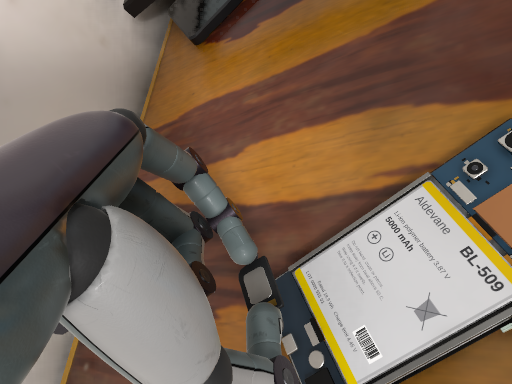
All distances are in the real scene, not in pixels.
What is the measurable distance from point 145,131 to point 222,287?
0.434 ft

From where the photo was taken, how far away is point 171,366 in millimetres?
90

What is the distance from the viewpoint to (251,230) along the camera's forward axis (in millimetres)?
240

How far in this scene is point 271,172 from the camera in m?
0.252

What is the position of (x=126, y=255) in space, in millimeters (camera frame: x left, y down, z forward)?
(28, 14, 80)

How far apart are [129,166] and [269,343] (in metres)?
0.086

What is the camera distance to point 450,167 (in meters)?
0.182

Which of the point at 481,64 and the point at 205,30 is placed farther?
the point at 205,30

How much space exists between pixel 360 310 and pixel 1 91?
30.0cm

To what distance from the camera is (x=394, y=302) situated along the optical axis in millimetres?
168

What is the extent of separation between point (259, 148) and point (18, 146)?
0.194 metres

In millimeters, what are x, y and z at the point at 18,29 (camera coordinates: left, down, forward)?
(194, -133, 303)

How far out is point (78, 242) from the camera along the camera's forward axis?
76 millimetres

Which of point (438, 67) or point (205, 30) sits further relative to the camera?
point (205, 30)

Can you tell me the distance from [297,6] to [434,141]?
0.185 meters

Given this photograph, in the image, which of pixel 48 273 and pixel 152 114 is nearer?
pixel 48 273

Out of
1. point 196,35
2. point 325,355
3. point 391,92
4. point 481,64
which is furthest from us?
point 196,35

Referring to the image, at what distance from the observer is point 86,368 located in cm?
27.1

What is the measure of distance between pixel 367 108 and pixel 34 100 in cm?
26.4

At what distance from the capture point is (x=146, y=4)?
353mm

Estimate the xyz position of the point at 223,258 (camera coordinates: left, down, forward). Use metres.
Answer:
(0.021, 0.044, 0.243)

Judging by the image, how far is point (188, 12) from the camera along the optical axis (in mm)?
396

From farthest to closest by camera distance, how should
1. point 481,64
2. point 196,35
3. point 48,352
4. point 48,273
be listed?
1. point 196,35
2. point 48,352
3. point 481,64
4. point 48,273
